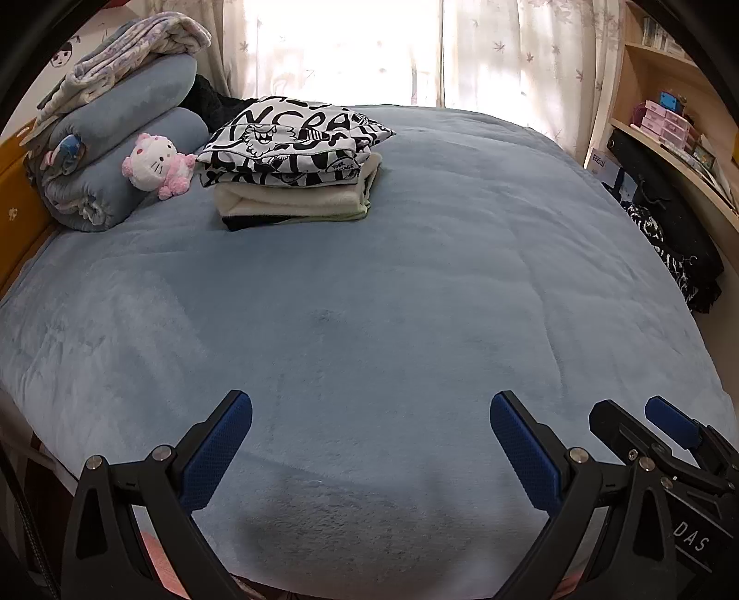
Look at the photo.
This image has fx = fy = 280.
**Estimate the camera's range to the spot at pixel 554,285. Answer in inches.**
Roughly 13 in.

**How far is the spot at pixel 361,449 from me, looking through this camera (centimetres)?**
It's about 21 cm away.

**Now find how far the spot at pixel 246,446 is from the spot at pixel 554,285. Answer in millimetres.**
It's about 417 mm.

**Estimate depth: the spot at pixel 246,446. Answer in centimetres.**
Maybe 21 cm.

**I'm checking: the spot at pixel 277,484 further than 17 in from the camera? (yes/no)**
No

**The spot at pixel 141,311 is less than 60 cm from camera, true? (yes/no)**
Yes

